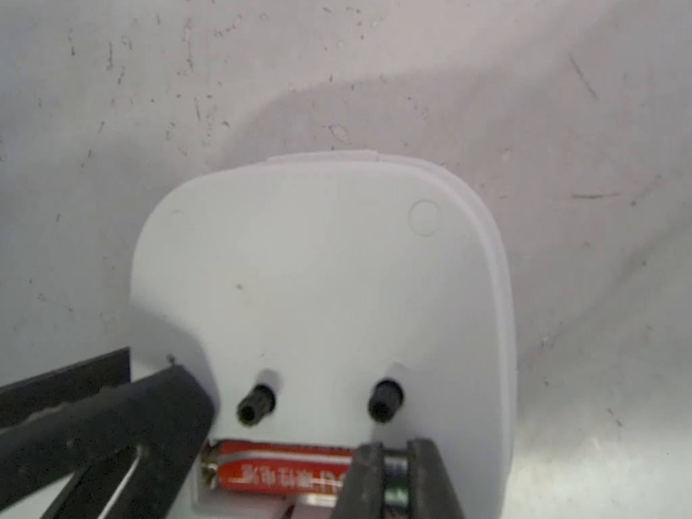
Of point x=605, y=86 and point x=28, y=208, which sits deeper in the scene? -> point x=28, y=208
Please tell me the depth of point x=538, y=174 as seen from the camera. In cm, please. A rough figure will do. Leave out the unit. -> 12
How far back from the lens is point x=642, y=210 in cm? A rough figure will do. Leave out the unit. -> 11
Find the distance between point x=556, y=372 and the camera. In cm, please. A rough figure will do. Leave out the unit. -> 13
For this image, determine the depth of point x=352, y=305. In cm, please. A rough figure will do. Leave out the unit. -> 10
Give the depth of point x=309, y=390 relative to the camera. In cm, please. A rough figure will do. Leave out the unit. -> 11
